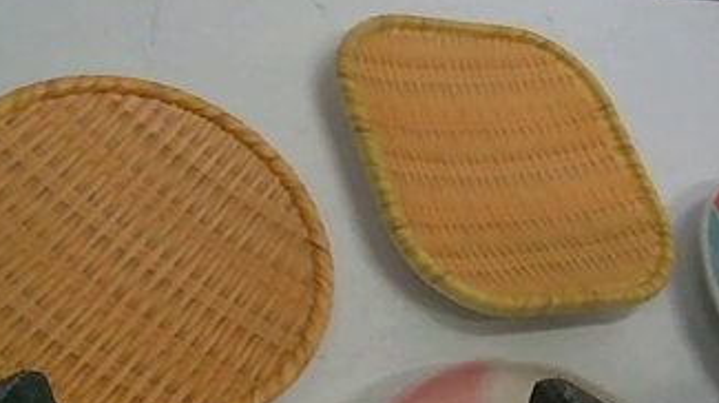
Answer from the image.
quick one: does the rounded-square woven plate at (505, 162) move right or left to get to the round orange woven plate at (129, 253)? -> left
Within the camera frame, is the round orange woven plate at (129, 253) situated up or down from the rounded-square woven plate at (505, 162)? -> down
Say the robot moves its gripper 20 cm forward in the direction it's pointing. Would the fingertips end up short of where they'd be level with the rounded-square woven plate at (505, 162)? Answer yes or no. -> yes
